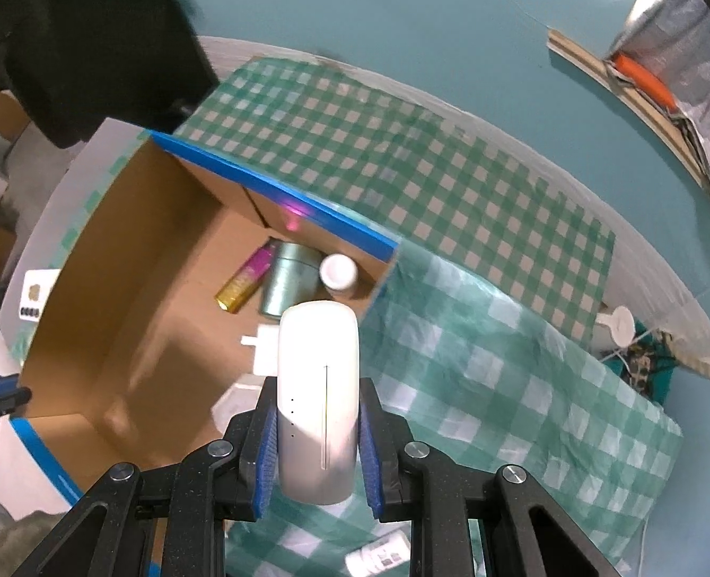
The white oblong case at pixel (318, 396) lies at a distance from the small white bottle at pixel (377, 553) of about 22.9 centimetres.
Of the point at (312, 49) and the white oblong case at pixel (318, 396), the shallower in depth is the white oblong case at pixel (318, 396).
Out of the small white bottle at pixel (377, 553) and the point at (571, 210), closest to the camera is the small white bottle at pixel (377, 553).
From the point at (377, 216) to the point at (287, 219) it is 43.4 centimetres.
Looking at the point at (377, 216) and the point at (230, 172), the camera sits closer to the point at (230, 172).
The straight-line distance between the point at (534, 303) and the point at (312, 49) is 83.6 centimetres.
